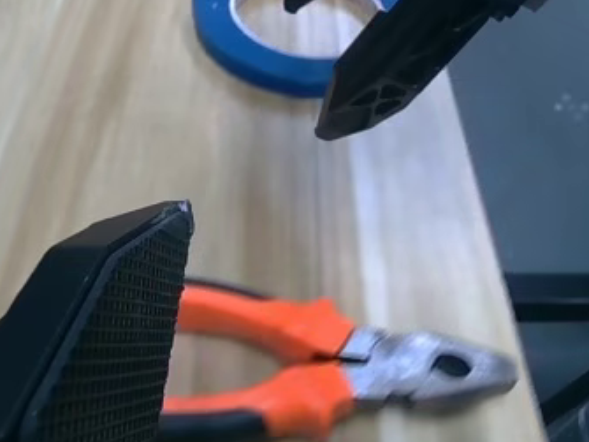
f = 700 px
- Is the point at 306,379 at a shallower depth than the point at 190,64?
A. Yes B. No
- A.
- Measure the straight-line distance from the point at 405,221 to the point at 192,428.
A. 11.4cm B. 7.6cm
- A.
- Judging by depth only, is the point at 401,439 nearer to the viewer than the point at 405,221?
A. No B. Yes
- B.
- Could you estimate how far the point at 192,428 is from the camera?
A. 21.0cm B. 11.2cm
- A.
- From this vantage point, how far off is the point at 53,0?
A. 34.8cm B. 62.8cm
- A.
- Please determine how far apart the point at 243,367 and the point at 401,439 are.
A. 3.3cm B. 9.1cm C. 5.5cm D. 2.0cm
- C.
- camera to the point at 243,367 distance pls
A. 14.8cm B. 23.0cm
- B.
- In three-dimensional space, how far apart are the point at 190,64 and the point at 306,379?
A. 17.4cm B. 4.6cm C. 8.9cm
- A.
